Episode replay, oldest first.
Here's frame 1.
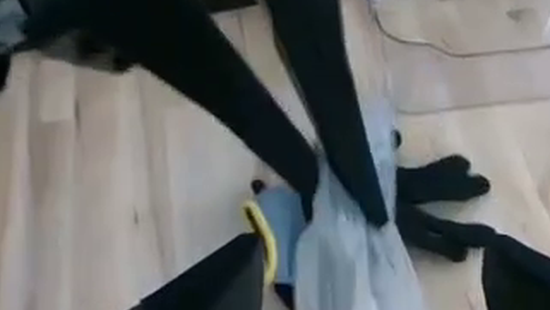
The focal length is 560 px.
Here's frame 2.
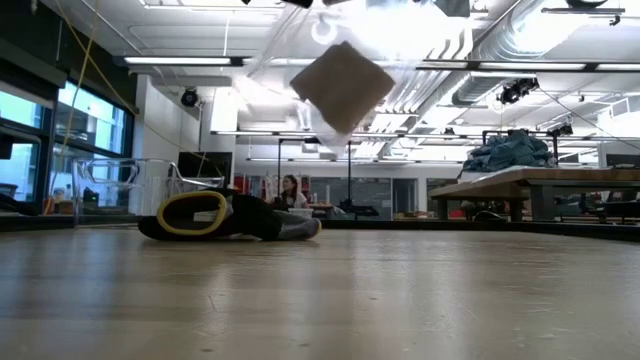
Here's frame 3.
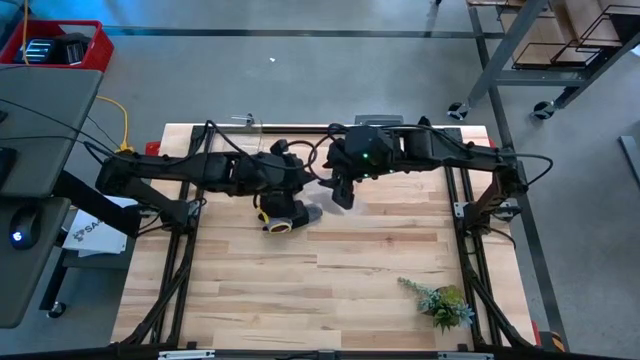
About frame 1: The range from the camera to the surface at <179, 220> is 48.2 centimetres.
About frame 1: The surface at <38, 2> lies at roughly 10.5 centimetres from the camera.
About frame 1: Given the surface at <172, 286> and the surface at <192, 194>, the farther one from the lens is the surface at <192, 194>.
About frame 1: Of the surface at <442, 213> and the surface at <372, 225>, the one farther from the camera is the surface at <442, 213>.
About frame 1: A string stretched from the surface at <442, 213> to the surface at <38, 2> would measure 39.5 centimetres.
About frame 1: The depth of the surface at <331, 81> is 11.8 centimetres.
